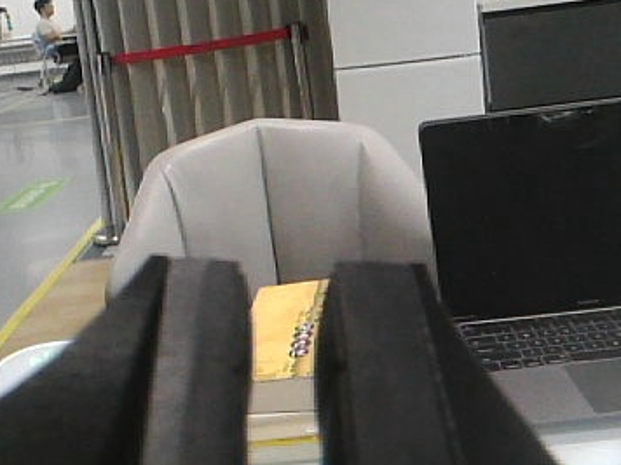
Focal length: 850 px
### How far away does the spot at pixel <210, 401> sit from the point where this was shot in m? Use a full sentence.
The spot at pixel <210, 401> appears at a camera distance of 0.09 meters.

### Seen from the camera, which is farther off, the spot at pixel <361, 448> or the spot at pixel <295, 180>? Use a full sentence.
As for the spot at pixel <361, 448> and the spot at pixel <295, 180>, the farther away is the spot at pixel <295, 180>.

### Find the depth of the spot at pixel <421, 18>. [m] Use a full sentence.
The image puts the spot at pixel <421, 18> at a depth of 3.35 meters.

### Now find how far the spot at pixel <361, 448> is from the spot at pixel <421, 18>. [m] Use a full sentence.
distance from the spot at pixel <421, 18> to the spot at pixel <361, 448> is roughly 3.42 meters

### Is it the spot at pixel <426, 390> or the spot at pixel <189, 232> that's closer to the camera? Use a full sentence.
Comparing the spot at pixel <426, 390> with the spot at pixel <189, 232>, the nearer to the camera is the spot at pixel <426, 390>.

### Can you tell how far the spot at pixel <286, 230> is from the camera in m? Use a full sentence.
The z-distance from the camera to the spot at pixel <286, 230> is 1.26 meters.

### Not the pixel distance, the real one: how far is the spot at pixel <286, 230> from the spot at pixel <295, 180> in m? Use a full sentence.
The estimated distance from the spot at pixel <295, 180> to the spot at pixel <286, 230> is 0.07 meters.

